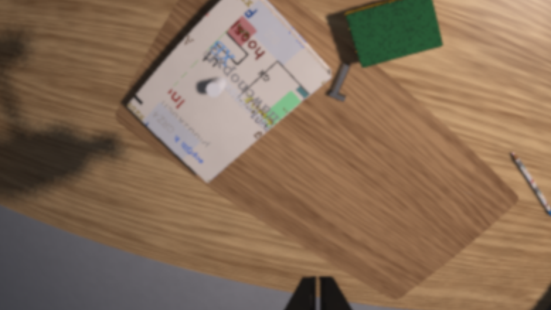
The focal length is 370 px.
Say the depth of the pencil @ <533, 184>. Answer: Approx. 40.2 cm
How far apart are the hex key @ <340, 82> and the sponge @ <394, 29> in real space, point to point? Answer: Approx. 8.1 cm
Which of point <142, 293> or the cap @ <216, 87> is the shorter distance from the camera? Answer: The cap @ <216, 87>
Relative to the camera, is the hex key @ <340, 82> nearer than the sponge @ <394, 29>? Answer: No
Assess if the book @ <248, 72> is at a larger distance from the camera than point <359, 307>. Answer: No
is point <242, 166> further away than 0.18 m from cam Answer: Yes
